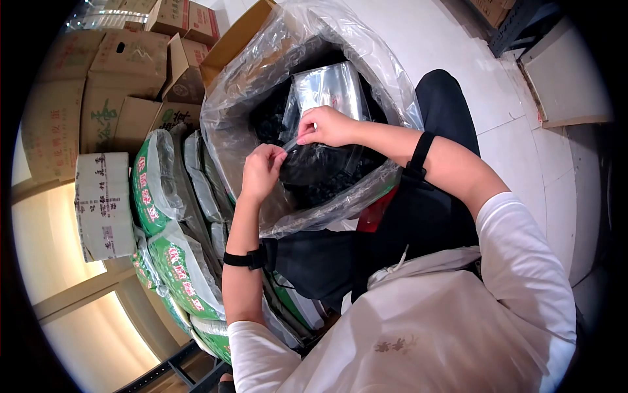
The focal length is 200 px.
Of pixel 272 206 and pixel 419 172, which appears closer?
pixel 419 172

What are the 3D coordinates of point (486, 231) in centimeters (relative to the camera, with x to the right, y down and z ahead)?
(21.3, 4.6, 18.4)

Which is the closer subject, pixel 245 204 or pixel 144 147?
pixel 245 204

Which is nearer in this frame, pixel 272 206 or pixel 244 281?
pixel 244 281

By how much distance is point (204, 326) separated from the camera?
0.59 m

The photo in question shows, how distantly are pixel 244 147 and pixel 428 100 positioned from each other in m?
0.56

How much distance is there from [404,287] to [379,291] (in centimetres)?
4.4

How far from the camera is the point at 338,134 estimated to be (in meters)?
0.34

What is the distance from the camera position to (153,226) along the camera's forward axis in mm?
561

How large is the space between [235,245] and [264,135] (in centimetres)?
51.0

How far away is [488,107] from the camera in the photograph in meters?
0.60

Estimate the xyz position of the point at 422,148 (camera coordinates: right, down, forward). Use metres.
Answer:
(0.159, -0.071, 0.271)

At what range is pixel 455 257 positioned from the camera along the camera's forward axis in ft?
0.99

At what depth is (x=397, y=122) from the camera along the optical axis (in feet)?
1.11

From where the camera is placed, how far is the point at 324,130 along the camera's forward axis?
35.3cm

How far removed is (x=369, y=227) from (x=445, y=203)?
13.29 inches

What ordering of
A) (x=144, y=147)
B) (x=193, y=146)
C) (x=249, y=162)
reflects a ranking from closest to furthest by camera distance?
(x=249, y=162) < (x=144, y=147) < (x=193, y=146)

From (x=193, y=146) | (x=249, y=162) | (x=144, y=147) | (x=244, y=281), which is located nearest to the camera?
(x=244, y=281)

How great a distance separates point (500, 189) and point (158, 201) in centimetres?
84.3

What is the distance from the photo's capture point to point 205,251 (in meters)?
0.62

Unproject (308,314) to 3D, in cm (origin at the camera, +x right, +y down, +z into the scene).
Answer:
(-5.0, 62.2, 91.5)

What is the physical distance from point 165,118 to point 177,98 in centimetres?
9.9

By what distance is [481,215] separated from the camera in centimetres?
20.1
